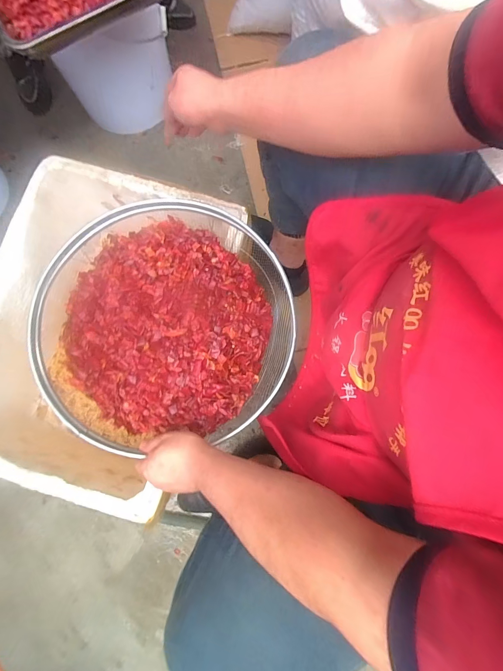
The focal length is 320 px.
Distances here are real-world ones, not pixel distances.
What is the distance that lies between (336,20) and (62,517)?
1061 mm

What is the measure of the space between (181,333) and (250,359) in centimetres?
12.1

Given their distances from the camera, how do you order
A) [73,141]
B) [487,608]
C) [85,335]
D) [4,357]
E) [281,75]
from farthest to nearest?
[73,141] > [4,357] > [85,335] > [281,75] > [487,608]

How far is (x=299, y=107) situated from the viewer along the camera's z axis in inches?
13.78

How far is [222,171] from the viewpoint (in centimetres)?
94.1

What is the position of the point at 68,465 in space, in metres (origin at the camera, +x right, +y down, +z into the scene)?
(-0.341, 0.243, 0.597)

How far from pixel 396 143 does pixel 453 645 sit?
1.278 feet

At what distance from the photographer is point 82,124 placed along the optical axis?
3.247ft

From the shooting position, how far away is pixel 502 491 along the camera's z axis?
0.190m

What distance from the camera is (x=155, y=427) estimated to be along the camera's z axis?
484mm

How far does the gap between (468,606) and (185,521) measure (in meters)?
0.707

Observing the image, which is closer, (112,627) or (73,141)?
(112,627)

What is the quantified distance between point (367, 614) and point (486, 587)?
0.075m

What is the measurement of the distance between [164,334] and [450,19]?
0.457 m

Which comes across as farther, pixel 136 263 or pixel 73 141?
pixel 73 141

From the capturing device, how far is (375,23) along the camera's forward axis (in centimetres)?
38.5

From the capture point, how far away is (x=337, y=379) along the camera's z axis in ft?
1.389

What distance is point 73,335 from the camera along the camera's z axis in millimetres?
523

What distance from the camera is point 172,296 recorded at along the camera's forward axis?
511 mm

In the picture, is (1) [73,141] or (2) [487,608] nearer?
(2) [487,608]

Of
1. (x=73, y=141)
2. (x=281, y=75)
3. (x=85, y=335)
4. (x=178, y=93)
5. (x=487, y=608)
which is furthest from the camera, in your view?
(x=73, y=141)

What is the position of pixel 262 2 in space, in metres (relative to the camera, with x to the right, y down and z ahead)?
(0.031, -0.963, 0.926)

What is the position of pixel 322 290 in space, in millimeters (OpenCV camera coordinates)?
(118, -75, 530)
